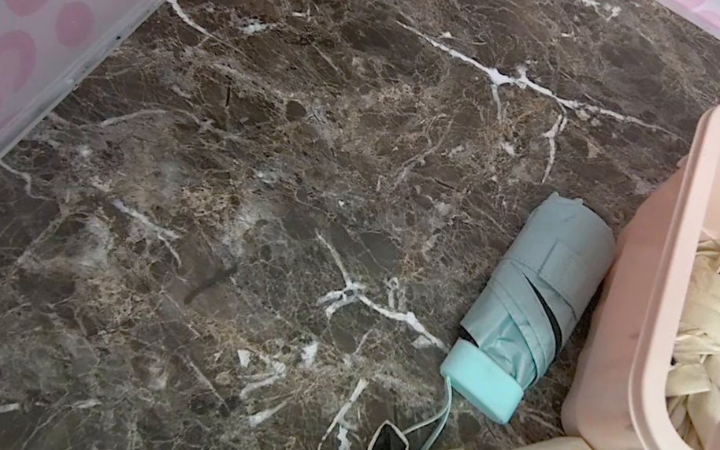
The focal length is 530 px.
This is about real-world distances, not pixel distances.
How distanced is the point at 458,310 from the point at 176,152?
22.5 centimetres

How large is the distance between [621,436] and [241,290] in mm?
246

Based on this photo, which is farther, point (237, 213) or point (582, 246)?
point (237, 213)

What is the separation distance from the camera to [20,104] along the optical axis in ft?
1.346

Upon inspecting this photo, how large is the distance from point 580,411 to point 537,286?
0.079 meters

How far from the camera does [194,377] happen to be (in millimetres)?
352

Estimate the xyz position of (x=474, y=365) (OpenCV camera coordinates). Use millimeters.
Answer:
(75, 84, 337)

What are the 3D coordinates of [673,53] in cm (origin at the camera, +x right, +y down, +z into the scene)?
(32.3, -16.5, 48.8)

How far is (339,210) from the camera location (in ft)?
1.304

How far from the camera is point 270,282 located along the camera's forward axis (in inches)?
14.78

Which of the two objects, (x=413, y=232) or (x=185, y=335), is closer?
(x=185, y=335)

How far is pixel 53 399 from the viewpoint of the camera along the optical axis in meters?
0.344

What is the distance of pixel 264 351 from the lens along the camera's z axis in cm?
36.0

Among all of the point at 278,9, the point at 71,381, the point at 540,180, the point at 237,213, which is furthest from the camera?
the point at 278,9

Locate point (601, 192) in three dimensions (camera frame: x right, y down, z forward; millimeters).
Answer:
(207, -26, 422)

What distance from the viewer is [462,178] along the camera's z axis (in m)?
0.416

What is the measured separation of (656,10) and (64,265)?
1.847ft

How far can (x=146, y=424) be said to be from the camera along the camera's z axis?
342 millimetres

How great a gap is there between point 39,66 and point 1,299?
0.161 m

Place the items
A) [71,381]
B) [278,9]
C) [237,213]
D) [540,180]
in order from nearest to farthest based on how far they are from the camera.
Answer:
[71,381] → [237,213] → [540,180] → [278,9]

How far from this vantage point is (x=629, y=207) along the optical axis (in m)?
0.419

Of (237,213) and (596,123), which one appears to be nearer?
(237,213)

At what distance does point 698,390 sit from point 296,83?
350 millimetres
